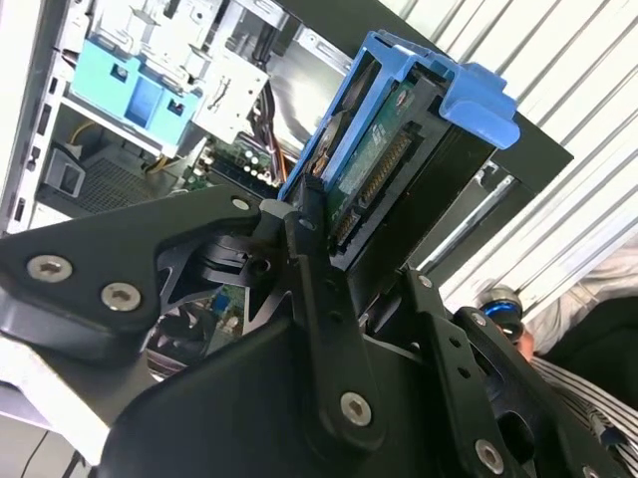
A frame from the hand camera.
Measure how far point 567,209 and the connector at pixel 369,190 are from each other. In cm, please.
Around 49.1 cm
